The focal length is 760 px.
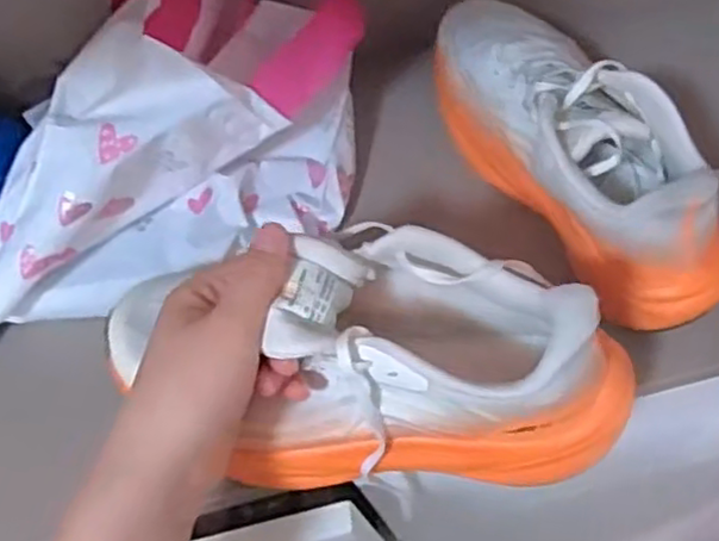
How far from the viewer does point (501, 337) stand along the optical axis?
1.337 feet

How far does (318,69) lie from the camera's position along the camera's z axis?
0.497 metres

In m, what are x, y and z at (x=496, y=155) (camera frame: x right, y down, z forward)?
(0.089, -0.074, 0.482)

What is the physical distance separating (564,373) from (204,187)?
27.4cm

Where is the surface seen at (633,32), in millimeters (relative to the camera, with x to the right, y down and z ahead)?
(219, -192, 581)

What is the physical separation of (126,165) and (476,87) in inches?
8.08

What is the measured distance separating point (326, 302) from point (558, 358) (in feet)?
0.369

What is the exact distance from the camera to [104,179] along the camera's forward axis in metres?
0.462

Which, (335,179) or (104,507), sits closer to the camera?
(104,507)

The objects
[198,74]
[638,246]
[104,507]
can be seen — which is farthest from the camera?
[198,74]

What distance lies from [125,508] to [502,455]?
16.0cm

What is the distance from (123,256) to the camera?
51.6 centimetres

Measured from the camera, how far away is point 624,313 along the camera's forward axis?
0.413 metres

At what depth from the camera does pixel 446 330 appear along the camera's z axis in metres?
0.420

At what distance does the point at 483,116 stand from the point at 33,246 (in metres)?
0.262

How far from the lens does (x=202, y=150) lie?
488 millimetres

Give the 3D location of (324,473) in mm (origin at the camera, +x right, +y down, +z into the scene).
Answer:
(-15, 106, 415)

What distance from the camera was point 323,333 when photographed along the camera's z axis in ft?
1.207

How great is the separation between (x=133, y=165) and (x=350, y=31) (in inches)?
5.99

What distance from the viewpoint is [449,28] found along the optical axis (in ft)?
1.689

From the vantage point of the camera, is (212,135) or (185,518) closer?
(185,518)

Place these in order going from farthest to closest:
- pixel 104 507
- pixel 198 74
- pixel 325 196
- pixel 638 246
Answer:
1. pixel 325 196
2. pixel 198 74
3. pixel 638 246
4. pixel 104 507

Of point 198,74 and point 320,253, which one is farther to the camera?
point 198,74
